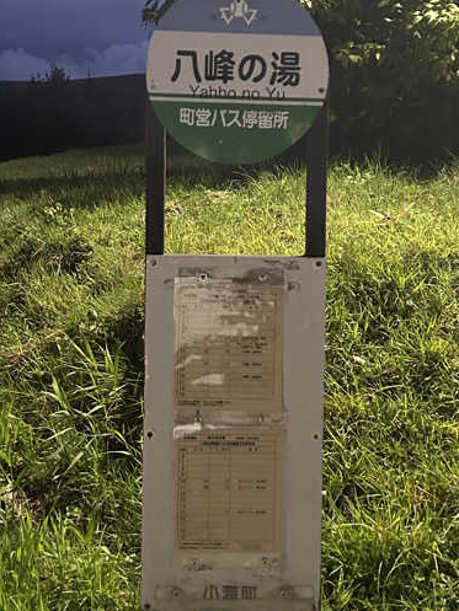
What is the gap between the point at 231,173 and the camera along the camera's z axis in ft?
27.1

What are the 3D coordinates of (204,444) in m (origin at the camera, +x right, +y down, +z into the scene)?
(-0.07, 0.38, 2.46)

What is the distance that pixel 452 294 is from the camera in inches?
194

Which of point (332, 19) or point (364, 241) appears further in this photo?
point (332, 19)

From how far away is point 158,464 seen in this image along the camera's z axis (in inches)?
96.8

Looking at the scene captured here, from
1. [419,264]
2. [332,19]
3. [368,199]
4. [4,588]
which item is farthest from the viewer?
[332,19]

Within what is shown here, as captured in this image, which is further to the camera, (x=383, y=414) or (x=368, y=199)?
(x=368, y=199)

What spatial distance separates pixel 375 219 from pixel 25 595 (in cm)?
367

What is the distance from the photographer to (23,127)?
125 feet

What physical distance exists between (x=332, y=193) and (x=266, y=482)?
490 centimetres

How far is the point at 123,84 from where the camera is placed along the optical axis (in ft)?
125

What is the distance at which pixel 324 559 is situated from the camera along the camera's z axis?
3558 mm

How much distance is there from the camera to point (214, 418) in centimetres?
245

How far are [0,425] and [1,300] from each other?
65.2 inches

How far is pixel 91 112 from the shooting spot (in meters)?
32.6

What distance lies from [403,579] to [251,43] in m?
2.18

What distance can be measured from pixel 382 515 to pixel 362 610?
0.40 metres

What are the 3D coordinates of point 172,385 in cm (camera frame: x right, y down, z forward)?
(-15, 21, 242)

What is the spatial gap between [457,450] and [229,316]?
192 centimetres

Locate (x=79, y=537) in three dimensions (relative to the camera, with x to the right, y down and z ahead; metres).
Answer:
(-0.61, 0.93, 3.69)

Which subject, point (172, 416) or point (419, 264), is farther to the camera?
point (419, 264)

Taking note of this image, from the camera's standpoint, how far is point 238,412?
8.05 ft

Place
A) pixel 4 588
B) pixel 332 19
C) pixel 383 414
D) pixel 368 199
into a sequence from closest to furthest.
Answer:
1. pixel 4 588
2. pixel 383 414
3. pixel 368 199
4. pixel 332 19
